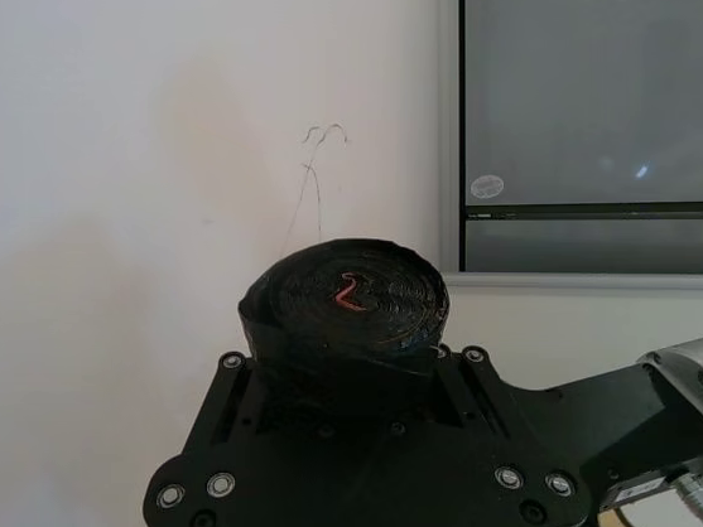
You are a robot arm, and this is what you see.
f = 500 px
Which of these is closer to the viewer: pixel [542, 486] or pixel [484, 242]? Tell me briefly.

Closer: pixel [542, 486]

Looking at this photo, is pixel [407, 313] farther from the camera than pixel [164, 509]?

Yep.

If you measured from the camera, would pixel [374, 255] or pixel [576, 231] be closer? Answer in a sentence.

Pretty sure it's pixel [374, 255].

